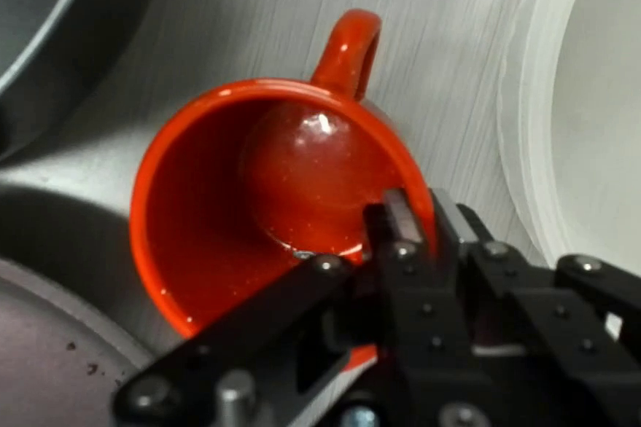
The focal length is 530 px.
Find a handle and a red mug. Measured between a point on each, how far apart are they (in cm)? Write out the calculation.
Handle: at (343, 68), depth ≈ 15.8 cm
Red mug: at (268, 163), depth ≈ 20.5 cm
Difference across the image ≈ 3.8 cm
Depth difference = 20.5 − 15.8 = 4.7 cm
Distance = √(difference across the image² + depth difference²) = √(3.8² + 4.7²) = 6.0 cm
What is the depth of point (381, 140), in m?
0.149
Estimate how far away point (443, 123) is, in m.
0.236
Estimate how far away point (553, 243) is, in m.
0.187
